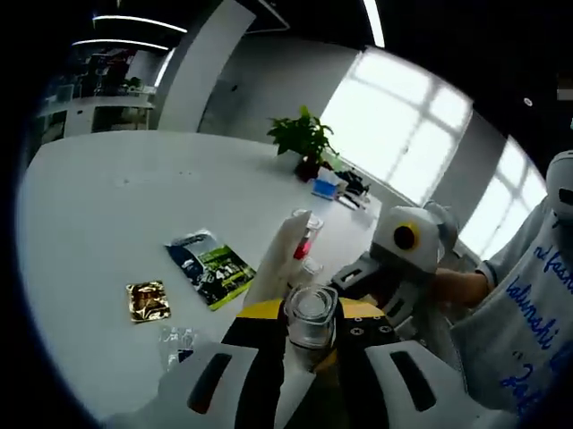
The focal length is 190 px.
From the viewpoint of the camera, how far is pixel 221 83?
7.943ft

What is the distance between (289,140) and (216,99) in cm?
272.6

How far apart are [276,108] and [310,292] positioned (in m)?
2.777

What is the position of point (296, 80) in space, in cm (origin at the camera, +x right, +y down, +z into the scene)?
(-11.1, -194.0, 212.3)

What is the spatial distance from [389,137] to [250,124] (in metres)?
1.971

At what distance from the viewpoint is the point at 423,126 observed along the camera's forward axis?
1824 millimetres

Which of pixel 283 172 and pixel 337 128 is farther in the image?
pixel 337 128

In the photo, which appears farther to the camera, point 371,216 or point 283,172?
point 371,216

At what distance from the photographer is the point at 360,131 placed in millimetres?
2123

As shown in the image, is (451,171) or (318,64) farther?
(318,64)

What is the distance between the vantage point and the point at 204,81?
5.991 feet

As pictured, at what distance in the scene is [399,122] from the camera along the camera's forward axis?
192.2cm

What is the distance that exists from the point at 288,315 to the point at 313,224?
13.7 cm

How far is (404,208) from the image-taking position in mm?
166

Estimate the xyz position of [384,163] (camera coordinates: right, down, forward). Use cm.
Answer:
(98.9, -70.6, 213.5)

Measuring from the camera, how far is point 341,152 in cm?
226.9

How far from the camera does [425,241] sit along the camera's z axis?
0.143 metres
